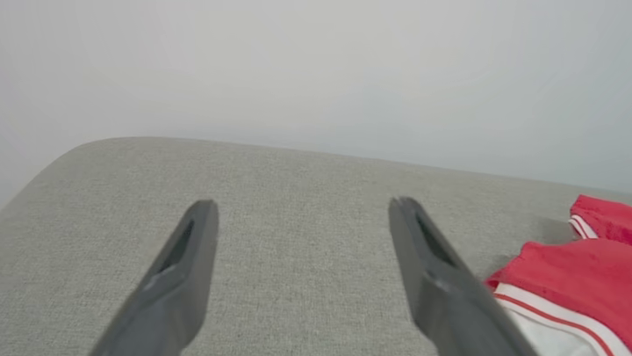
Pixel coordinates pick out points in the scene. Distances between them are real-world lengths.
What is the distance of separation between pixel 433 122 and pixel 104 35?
1.637 ft

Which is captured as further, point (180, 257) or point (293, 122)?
point (293, 122)

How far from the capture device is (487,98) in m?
0.653

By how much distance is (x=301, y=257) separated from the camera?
1.161 ft

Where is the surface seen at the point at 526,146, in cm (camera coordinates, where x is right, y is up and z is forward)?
(33.9, 5.2, 70.1)

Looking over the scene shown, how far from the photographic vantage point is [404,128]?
672 mm

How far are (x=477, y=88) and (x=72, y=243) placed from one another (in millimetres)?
563

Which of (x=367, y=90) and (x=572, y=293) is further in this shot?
(x=367, y=90)

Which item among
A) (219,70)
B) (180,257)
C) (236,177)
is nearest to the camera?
(180,257)

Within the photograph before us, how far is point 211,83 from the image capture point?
0.620 metres

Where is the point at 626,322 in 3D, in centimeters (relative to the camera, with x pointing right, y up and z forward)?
(18.6, -8.7, 26.4)

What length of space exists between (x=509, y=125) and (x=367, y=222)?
0.397 metres

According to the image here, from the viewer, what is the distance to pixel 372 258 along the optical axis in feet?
1.181

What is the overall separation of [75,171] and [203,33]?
257 millimetres

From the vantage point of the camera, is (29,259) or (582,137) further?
(582,137)

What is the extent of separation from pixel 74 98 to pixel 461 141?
60.2 cm

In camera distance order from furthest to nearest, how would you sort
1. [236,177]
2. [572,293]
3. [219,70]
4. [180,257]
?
[219,70] → [236,177] → [572,293] → [180,257]

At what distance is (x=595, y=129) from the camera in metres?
0.690

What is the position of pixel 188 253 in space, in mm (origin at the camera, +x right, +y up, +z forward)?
(-26, -15, 86)

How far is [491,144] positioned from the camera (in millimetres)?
696

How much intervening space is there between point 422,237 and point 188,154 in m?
0.430

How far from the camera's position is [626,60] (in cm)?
63.1

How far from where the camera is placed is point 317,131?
667 mm
